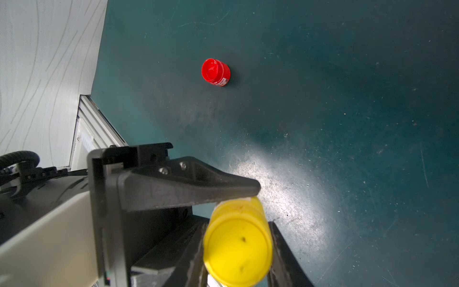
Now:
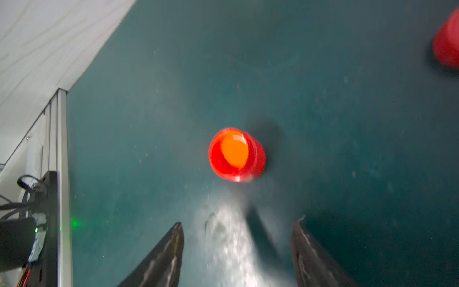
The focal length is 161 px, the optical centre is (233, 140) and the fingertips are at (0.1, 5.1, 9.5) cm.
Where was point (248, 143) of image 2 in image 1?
[218, 63]
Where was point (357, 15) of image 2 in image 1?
out of view
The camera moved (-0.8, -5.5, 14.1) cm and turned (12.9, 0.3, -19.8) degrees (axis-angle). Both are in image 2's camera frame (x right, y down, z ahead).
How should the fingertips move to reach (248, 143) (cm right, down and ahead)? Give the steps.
In image 1: (218, 63)
Lens distortion: small, but non-square pixels can throw off triangulation
Depth by eye ≈ 10.4 cm
Right of the camera = (x − centre x) × depth / focal length = (248 − 233) × 10.4 / 161 = 1.0 cm
Down from the camera = (y − centre y) × depth / focal length = (143 − 140) × 10.4 / 161 = 0.2 cm
Offset = (right, down, depth) − fingertips = (1.0, 0.2, 10.4) − (0.1, 5.1, 9.5) = (0.9, -4.9, 0.9) cm
Would the fingertips close on that exact spot? no
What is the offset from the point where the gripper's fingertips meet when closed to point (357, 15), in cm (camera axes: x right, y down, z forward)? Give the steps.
In image 1: out of view, so can't triangulate
Depth by eye ≈ 12.7 cm
Right of the camera ≈ 9.8 cm
Down from the camera ≈ -9.2 cm
Offset = (right, down, depth) − fingertips = (9.8, -9.2, 12.7) − (0.1, 5.1, 9.5) = (9.7, -14.3, 3.2) cm
Would the fingertips close on that exact spot? no
